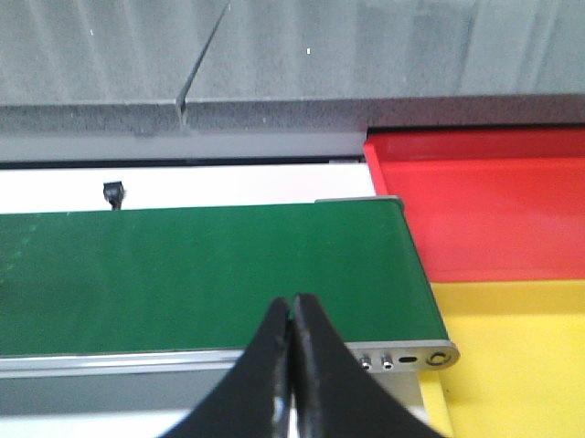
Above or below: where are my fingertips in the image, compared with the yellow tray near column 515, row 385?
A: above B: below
A
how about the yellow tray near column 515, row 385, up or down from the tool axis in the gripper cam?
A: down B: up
A
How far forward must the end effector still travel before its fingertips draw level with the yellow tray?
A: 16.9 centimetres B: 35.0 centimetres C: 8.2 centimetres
A
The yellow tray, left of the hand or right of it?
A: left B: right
B
